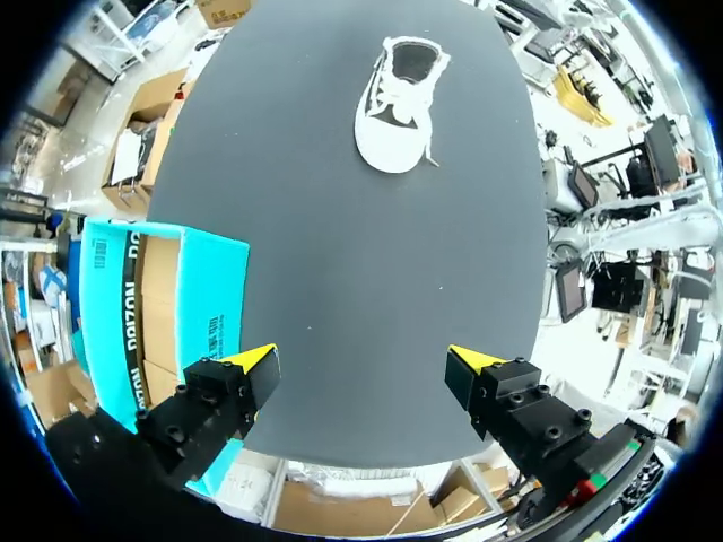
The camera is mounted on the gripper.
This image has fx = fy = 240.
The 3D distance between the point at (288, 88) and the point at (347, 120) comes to 0.122 meters.
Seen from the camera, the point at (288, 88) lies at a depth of 0.292 meters.
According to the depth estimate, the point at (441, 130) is 0.311 meters from the camera.
